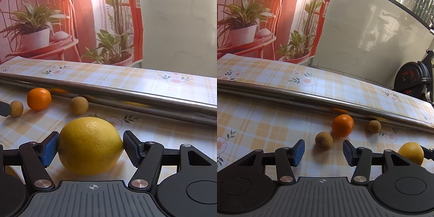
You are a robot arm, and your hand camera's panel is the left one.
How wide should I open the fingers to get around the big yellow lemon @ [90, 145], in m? 0.048m
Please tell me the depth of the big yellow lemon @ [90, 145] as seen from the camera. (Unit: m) 0.109m
